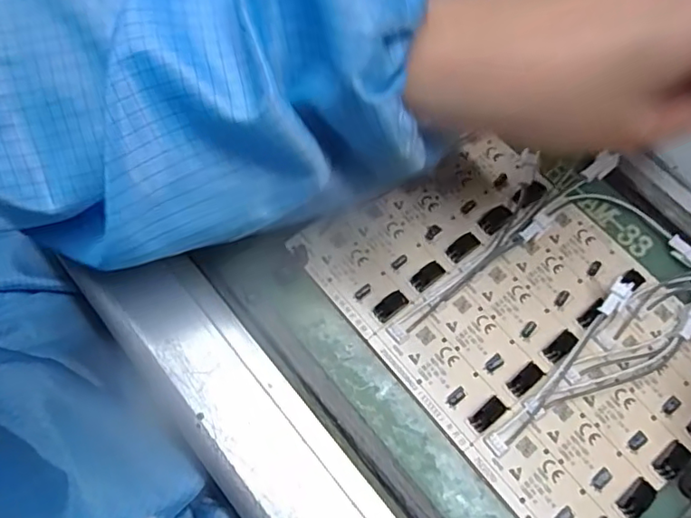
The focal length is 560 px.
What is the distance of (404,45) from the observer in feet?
0.590

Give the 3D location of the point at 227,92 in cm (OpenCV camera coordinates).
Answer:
(-4.0, -5.6, 19.1)

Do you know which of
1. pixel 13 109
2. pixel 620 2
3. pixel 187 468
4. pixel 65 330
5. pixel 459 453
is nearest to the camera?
pixel 620 2

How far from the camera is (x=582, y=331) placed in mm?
266

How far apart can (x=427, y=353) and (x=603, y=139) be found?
4.74 inches

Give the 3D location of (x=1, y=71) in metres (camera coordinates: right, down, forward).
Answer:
(-0.126, -0.069, 0.207)

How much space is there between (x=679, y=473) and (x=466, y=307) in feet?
0.376

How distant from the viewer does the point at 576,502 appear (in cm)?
24.2

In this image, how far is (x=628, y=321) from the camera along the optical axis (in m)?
0.271

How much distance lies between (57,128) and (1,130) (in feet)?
0.063

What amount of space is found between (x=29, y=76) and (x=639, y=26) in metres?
0.216

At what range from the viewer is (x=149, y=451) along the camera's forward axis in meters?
0.377

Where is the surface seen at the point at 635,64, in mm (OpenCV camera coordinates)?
(97, -65, 188)

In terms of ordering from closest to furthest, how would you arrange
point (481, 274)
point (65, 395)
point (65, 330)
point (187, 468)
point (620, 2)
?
1. point (620, 2)
2. point (481, 274)
3. point (187, 468)
4. point (65, 395)
5. point (65, 330)

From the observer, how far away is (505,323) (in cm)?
27.2

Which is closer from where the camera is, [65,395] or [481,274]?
[481,274]

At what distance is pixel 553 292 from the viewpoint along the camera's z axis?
278mm

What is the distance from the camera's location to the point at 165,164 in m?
0.206

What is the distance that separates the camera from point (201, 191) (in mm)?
213

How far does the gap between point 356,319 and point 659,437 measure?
0.146 meters

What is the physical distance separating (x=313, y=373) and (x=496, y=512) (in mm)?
98

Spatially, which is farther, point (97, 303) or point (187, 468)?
point (187, 468)

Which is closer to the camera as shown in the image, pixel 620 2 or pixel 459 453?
pixel 620 2
